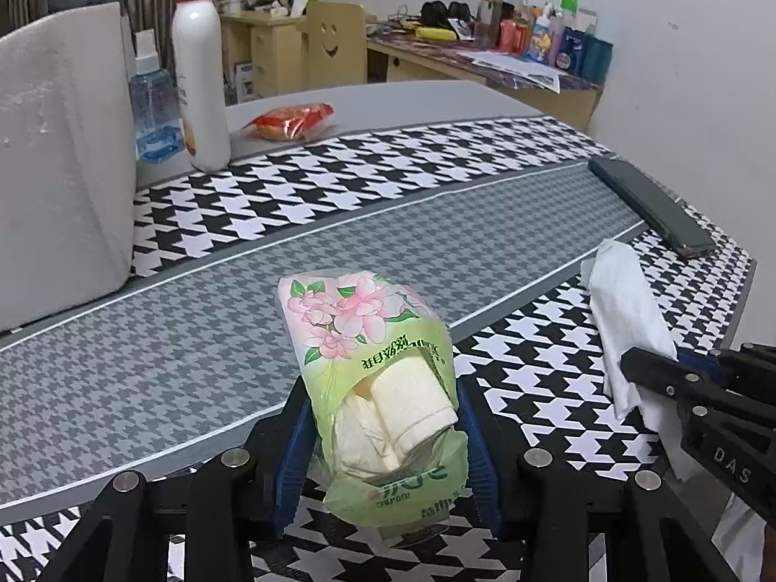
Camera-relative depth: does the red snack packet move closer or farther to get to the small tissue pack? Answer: closer
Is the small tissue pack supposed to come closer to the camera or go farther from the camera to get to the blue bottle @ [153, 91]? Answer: farther
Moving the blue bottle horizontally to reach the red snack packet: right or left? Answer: right
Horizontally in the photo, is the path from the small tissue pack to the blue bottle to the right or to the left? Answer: left
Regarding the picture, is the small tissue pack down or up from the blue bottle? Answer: down
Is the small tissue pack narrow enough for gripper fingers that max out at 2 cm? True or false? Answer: false
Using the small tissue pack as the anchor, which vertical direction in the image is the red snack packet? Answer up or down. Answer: up
